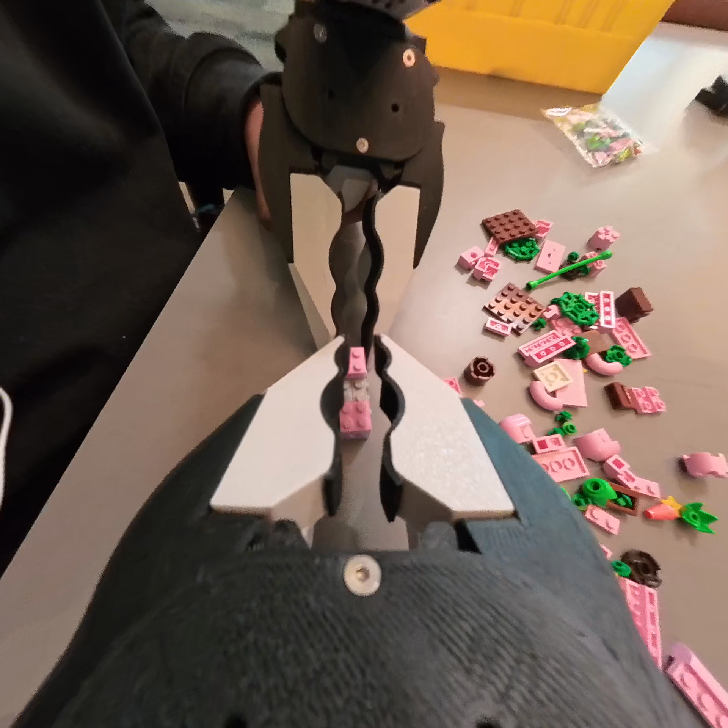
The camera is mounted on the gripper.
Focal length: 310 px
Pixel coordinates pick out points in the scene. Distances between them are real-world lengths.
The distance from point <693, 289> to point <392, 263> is 252 millimeters.
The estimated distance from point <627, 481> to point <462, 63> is 468 millimeters.
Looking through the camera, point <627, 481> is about 165 millimeters away.
